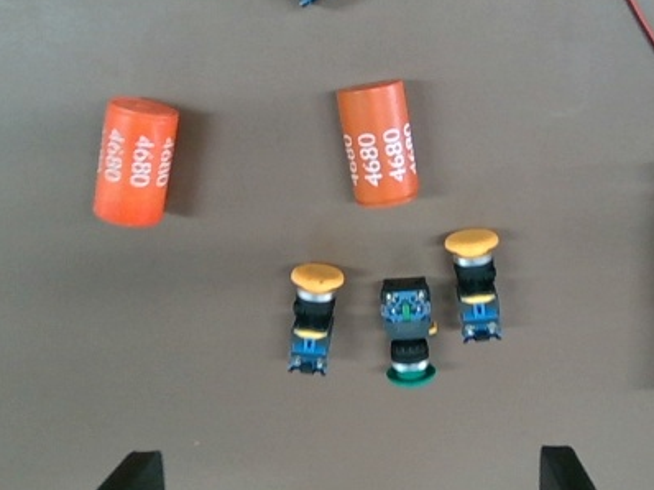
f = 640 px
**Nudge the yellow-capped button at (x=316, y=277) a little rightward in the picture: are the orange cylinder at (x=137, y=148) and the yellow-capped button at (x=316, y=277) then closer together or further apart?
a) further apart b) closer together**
a

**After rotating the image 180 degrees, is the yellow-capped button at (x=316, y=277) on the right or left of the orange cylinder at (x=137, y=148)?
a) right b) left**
b

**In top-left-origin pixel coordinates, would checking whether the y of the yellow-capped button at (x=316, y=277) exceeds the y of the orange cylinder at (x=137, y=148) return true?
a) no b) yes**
b

